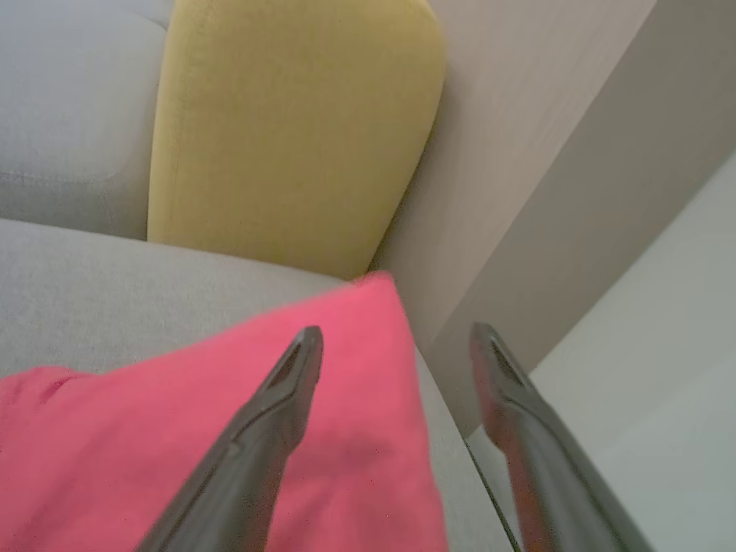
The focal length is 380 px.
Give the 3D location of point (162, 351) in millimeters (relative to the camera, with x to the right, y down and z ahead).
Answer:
(-149, 55, 280)

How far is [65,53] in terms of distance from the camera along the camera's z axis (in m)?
0.697

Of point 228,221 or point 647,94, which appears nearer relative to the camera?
point 647,94

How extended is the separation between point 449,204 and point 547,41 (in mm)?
175

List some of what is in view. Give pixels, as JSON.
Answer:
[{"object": "red garment", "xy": [205, 429]}]

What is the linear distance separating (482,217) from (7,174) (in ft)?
1.750

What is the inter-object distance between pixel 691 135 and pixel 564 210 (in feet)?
0.401

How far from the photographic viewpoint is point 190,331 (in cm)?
30.6

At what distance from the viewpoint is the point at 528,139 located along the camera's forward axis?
34.7cm

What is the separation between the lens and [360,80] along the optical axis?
41.1 cm

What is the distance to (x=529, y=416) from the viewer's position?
7.0cm

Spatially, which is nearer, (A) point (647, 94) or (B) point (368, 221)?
(A) point (647, 94)

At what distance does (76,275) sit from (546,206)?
0.398 meters

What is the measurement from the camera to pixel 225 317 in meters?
0.336

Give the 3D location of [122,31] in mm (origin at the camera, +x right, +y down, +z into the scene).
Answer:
(-578, -575, 945)

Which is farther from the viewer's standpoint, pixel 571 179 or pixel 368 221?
pixel 368 221

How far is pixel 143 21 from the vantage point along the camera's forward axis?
3.673 feet

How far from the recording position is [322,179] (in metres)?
0.467
